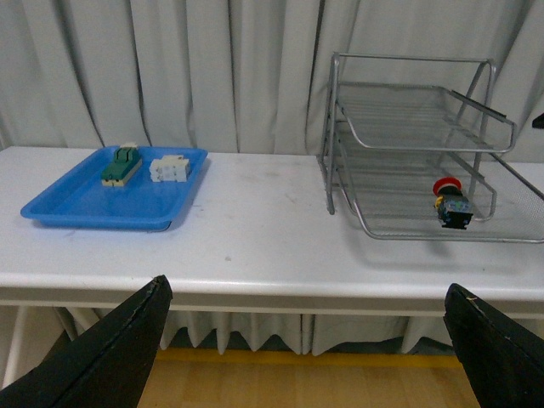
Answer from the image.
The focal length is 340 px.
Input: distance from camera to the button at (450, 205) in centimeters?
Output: 43.9
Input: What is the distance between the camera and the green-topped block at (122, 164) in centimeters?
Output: 70.9
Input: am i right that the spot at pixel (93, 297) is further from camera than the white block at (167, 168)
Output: nope
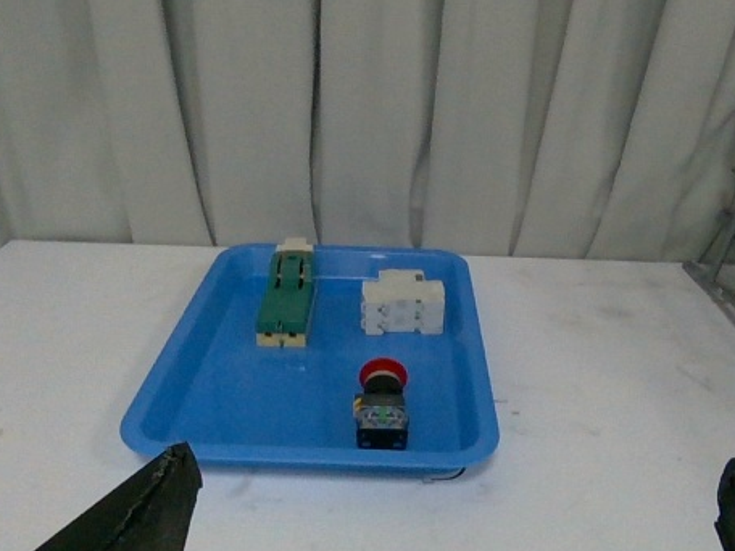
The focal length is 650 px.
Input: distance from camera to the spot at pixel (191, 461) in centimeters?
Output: 9.8
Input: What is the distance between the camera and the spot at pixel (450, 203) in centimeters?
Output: 70.8
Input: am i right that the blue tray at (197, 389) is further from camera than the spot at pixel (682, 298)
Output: nope
